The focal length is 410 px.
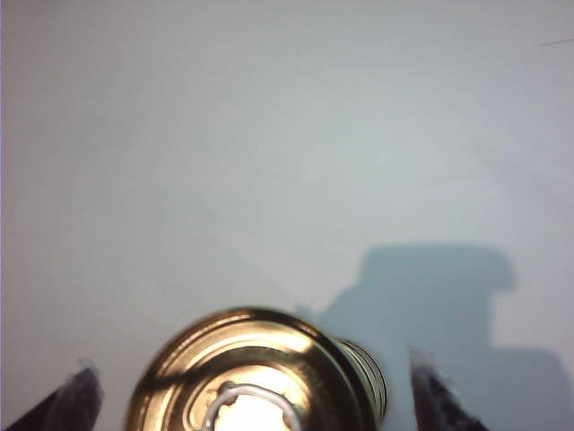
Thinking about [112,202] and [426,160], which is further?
[112,202]

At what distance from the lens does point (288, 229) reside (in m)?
0.293

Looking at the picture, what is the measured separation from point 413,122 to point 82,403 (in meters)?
0.263

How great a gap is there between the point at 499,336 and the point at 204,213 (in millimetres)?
216

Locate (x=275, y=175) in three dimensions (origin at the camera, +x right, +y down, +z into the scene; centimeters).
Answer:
(-1.2, -2.9, 30.9)

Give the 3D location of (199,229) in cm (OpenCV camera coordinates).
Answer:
(-7.1, 1.2, 31.5)

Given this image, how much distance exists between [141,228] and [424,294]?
0.727 ft

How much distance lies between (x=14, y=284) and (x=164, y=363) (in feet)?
1.081

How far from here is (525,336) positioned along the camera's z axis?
0.231 m

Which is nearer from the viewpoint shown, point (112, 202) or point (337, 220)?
point (337, 220)

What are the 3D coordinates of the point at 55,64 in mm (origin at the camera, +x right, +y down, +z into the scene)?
(-245, -155, 424)

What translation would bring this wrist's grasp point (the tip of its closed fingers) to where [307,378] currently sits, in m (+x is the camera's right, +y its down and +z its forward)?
(0.012, -0.002, -0.007)

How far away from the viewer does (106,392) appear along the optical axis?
11.67 inches

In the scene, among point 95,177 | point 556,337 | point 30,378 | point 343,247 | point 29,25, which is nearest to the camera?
point 556,337

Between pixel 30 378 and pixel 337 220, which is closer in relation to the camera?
pixel 337 220

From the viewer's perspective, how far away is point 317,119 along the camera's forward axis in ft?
1.027

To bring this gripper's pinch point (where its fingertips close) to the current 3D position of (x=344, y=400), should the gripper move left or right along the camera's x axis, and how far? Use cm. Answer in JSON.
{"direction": "right", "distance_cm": 2.0}

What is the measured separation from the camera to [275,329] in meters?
0.093

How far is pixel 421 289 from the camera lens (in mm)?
255

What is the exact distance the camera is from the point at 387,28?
0.319 meters

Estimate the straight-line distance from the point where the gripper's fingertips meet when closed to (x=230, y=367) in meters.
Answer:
0.006

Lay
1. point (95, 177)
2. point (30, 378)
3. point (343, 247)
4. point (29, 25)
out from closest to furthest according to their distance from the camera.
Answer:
point (343, 247), point (30, 378), point (95, 177), point (29, 25)

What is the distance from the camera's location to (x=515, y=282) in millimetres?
241

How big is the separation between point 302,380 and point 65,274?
1.034 feet

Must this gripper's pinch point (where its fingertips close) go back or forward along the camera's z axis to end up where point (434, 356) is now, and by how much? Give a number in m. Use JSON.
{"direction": "forward", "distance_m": 0.146}

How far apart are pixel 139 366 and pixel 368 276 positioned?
0.176 meters

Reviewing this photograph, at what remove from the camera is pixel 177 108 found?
35.8 cm
